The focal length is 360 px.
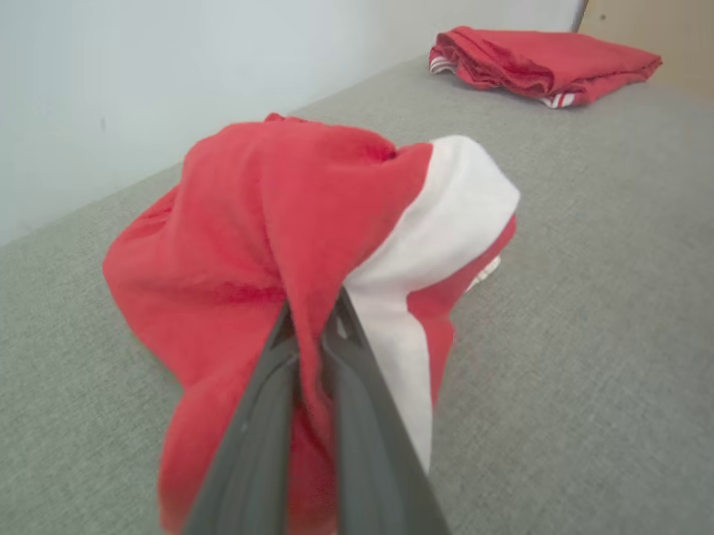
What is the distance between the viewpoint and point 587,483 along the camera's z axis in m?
0.131

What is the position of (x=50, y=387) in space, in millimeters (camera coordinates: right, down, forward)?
(-129, 51, 133)

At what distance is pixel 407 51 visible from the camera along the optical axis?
2.151 ft

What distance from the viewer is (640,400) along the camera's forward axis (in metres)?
0.155

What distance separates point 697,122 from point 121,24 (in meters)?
0.540

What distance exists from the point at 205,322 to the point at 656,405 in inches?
7.09

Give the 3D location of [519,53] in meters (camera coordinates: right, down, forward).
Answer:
(0.148, -0.197, 0.355)

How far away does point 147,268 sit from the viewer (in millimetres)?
124

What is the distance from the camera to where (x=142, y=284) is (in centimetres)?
12.6

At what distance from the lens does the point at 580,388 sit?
15.5cm

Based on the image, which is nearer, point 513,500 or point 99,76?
point 513,500

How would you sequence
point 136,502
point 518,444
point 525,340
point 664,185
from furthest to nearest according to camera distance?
point 664,185
point 525,340
point 518,444
point 136,502

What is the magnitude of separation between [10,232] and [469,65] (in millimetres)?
494

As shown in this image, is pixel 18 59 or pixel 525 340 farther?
pixel 18 59

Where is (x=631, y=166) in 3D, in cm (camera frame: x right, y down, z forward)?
(19.1, -7.1, 27.6)

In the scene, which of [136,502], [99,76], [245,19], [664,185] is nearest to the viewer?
[136,502]

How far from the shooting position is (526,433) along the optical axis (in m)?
0.141

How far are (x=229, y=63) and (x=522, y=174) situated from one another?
0.369 metres

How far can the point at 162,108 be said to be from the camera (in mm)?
397

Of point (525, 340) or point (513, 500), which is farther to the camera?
point (525, 340)

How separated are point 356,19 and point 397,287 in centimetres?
56.7

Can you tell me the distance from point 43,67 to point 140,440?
0.371 meters

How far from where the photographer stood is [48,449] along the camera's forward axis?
4.60 inches
